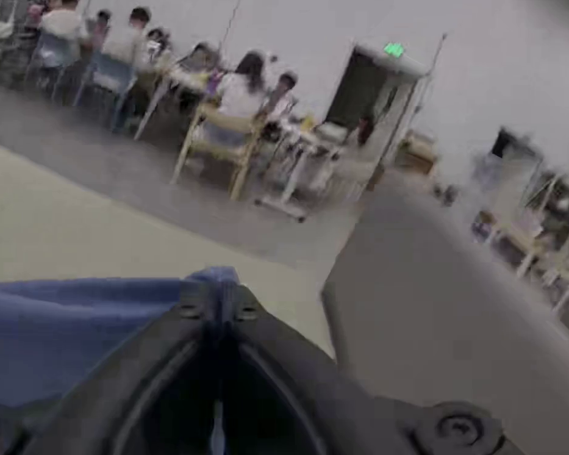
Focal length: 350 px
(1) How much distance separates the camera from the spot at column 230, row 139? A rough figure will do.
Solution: ~271 centimeters.
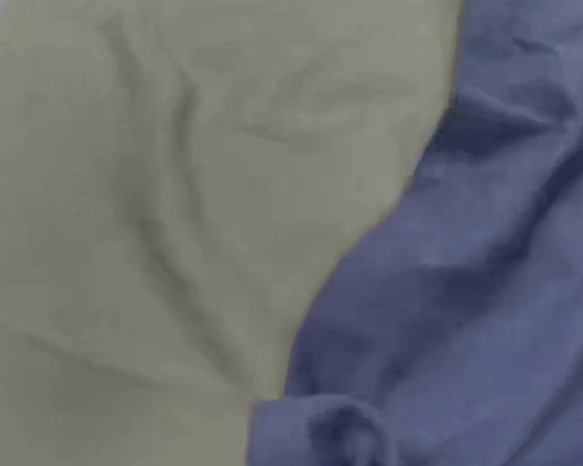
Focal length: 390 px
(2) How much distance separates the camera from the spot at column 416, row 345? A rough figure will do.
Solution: ~15 centimeters.
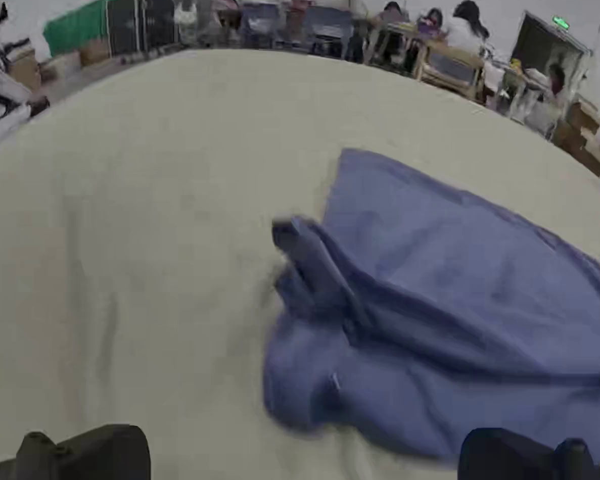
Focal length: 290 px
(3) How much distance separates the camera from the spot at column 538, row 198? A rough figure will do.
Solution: ~36 centimeters.
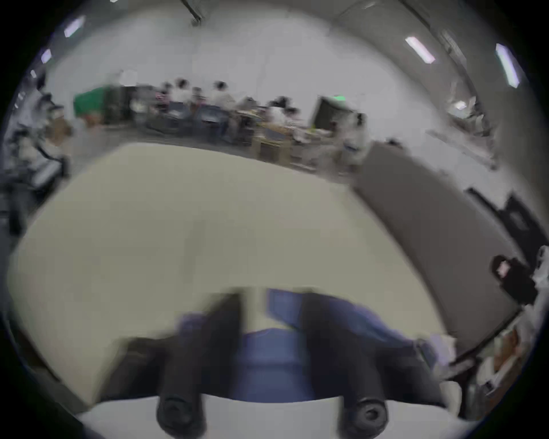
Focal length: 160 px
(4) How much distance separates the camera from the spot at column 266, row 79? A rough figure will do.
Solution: ~398 centimeters.
